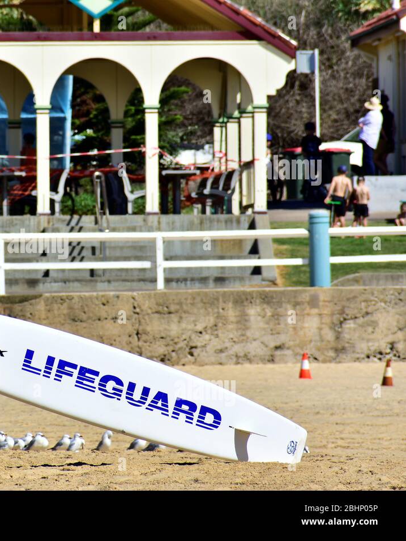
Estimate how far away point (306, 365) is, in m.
24.484
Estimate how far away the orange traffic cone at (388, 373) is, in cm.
2285.9
